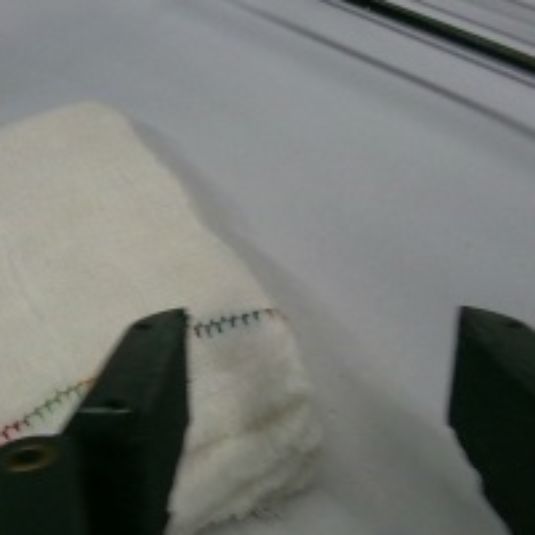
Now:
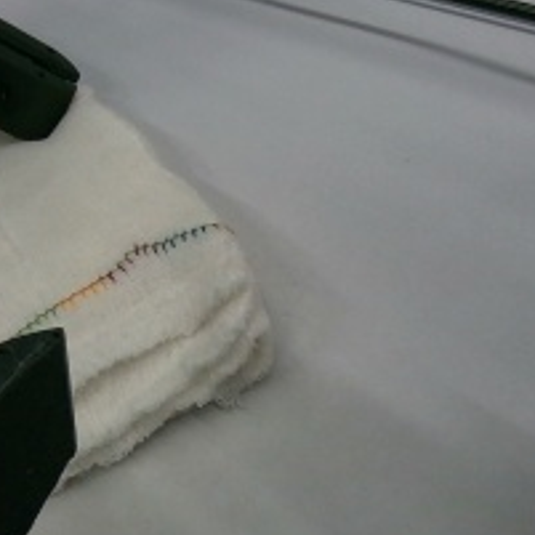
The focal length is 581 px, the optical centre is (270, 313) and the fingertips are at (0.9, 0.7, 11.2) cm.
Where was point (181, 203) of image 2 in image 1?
[230, 279]
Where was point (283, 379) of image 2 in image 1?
[325, 487]
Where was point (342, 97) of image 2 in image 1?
[393, 159]
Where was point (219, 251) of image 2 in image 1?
[274, 347]
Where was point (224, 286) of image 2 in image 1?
[280, 396]
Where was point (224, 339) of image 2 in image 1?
[275, 455]
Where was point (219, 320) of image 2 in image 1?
[270, 431]
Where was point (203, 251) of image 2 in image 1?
[255, 343]
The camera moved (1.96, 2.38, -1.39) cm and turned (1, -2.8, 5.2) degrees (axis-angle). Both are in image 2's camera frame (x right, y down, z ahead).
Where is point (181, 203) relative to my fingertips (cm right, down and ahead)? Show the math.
In image 1: (230, 279)
Lens distortion: small
Corrected for the turn = (230, 279) rotated by (-1, 2.8, -5.2) degrees = (256, 292)
Shift in y = 292 - 203 = 89 px
Pixels from centre = 292 - 313 = -21 px
Depth = (focal length * move down - pixels from centre * move ahead) / shift = (581 * 2.38 - (-21) * (-1.39)) / 89 = (1382.78 - 29.19) / 89 = 1353.59 / 89 = 15.2 cm
Right of the camera = (x - centre x) * depth / focal length = (181 - 270) * 15.2 / 581 = -2.3 cm
Down from the camera = (y - centre y) * depth / focal length = (203 - 313) * 15.2 / 581 = -2.9 cm
From the fingertips = (right, down, depth) - fingertips = (-2.3, -2.9, 15.2) - (0.9, 0.7, 11.2) = (-3.2, -3.6, 4.0) cm
Between the fingers? no
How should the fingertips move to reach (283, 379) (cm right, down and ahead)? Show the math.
In image 1: (325, 487)
Lens distortion: small
Corrected for the turn = (325, 487) rotated by (-1, 2.8, -5.2) degrees = (370, 492)
Shift in y = 492 - 379 = 113 px
Pixels from centre = 492 - 313 = 179 px
Depth = (focal length * move down - pixels from centre * move ahead) / shift = (581 * 2.38 - 179 * (-1.39)) / 113 = (1382.78 - (-248.81)) / 113 = 1631.59 / 113 = 14.4 cm
Right of the camera = (x - centre x) * depth / focal length = (283 - 270) * 14.4 / 581 = 0.3 cm
Down from the camera = (y - centre y) * depth / focal length = (379 - 313) * 14.4 / 581 = 1.6 cm
From the fingertips = (right, down, depth) - fingertips = (0.3, 1.6, 14.4) - (0.9, 0.7, 11.2) = (-0.6, 0.9, 3.2) cm
Between the fingers? no
